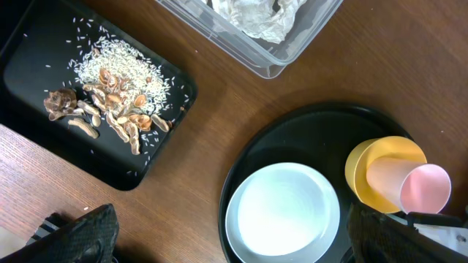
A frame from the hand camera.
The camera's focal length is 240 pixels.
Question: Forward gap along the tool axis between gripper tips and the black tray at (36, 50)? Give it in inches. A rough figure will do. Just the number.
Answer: 11

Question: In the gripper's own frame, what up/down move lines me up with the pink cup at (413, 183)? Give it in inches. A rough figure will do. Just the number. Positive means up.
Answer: -5

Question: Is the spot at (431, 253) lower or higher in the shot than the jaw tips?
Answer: lower

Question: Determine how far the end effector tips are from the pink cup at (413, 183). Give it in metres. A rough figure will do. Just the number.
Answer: 0.33

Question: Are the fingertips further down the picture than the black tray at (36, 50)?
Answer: yes

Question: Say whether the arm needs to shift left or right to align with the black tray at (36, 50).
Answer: left

